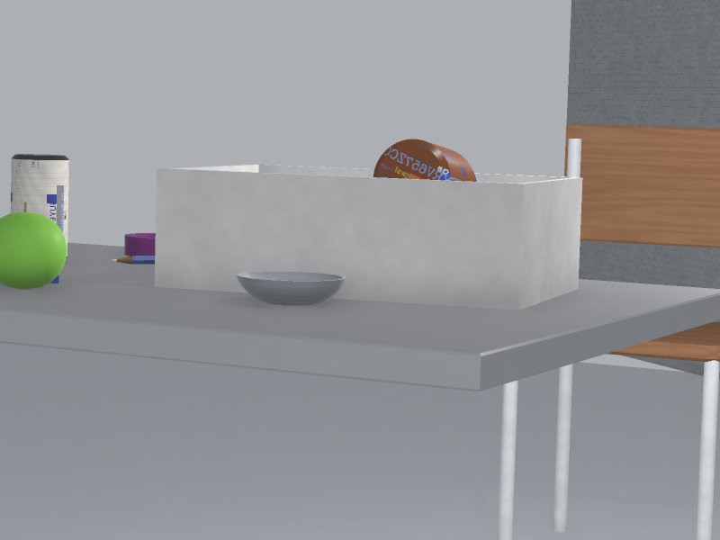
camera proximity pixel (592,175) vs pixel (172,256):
Pixel (172,256)
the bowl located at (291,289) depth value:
6 feet
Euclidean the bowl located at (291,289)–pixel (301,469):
9 feet
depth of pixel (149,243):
7 feet
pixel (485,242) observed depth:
6 feet
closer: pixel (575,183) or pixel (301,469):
Pixel (575,183)
